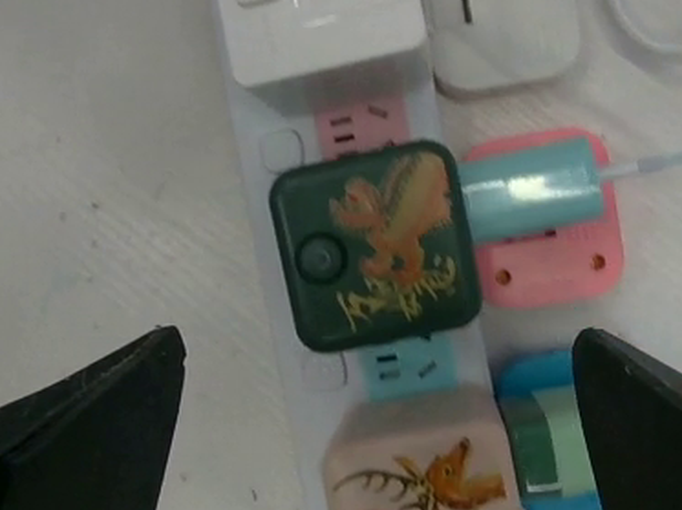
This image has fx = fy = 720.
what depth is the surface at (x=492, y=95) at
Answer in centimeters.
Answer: 28.9 centimeters
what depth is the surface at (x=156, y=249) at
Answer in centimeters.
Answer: 31.4 centimeters
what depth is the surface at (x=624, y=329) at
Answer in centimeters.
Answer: 28.3 centimeters
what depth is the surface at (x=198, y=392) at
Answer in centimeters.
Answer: 31.3 centimeters
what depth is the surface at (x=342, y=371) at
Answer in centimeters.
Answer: 27.3 centimeters
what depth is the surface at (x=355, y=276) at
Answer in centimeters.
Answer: 21.0 centimeters
